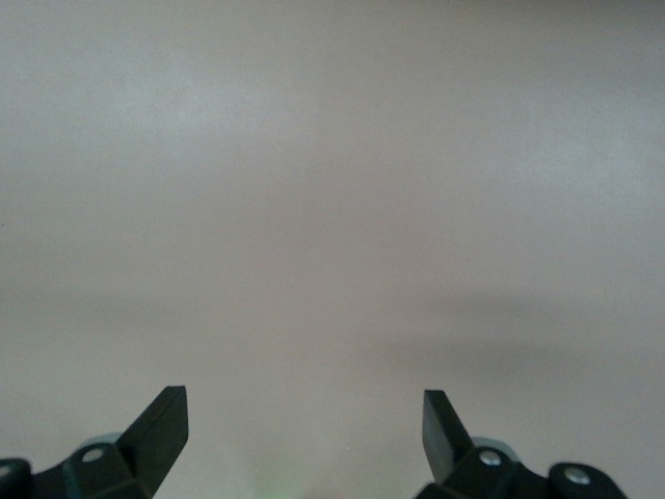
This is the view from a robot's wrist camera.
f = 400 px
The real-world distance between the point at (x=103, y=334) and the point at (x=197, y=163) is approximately 30.3 cm.
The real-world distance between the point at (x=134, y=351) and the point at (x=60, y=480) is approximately 57.6 cm.
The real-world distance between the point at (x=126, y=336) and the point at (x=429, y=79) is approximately 57.9 cm.
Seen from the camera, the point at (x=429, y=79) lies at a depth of 53.6 cm.
